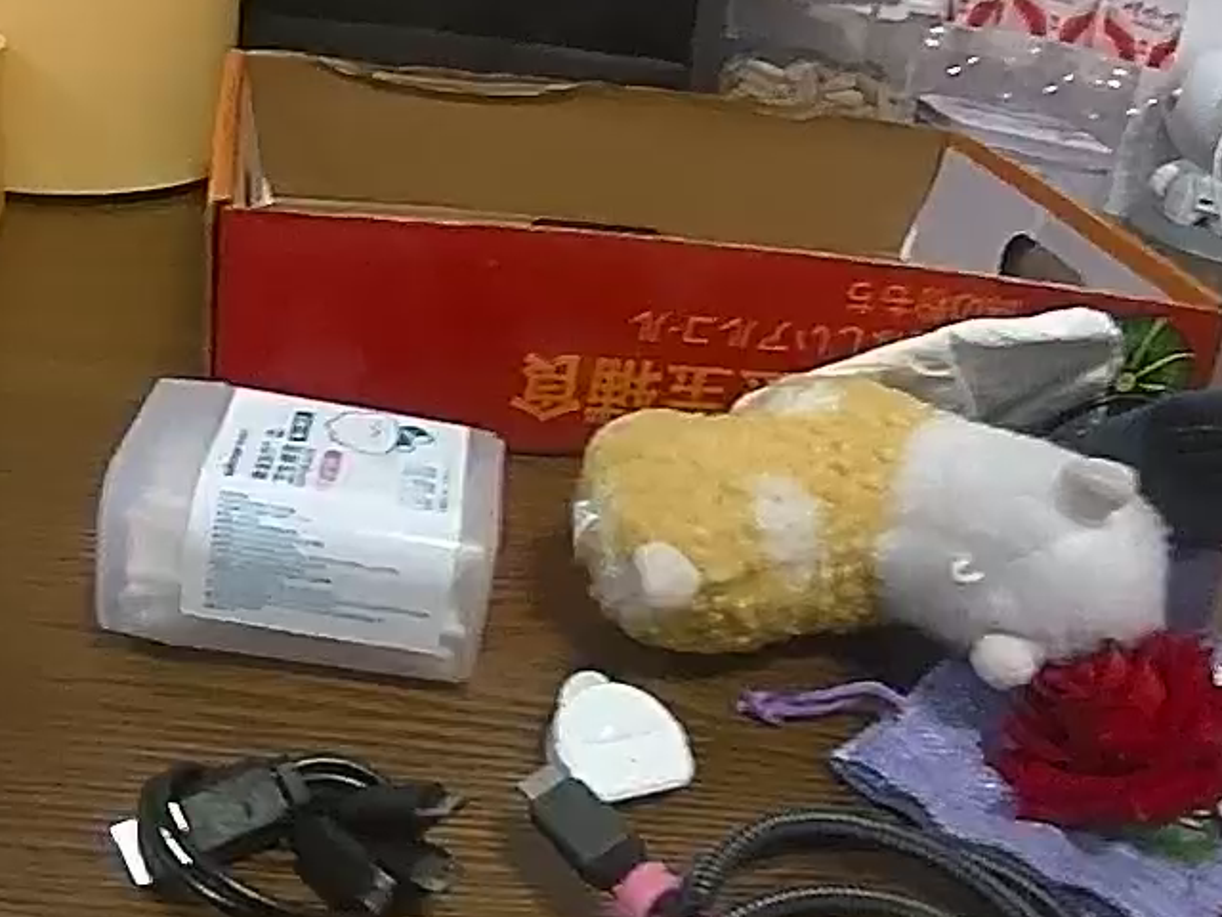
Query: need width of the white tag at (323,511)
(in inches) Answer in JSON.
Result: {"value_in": 2.1}
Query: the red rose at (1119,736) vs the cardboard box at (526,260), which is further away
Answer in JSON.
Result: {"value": "cardboard box"}
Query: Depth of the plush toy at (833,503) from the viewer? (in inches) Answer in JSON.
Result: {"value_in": 12.2}
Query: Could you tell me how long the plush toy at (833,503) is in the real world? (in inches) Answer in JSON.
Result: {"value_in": 5.0}
